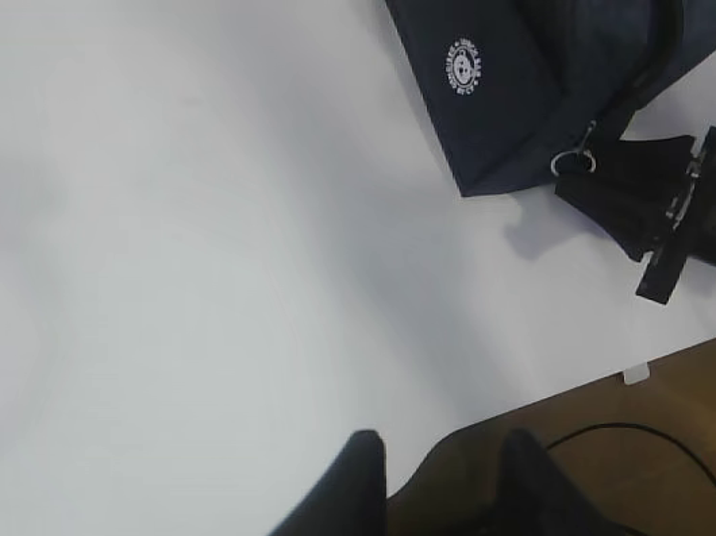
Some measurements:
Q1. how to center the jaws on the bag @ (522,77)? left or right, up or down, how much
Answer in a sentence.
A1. Translate 51 millimetres to the right and 55 millimetres up.

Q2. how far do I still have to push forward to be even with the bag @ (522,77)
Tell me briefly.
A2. About 331 millimetres along the axis.

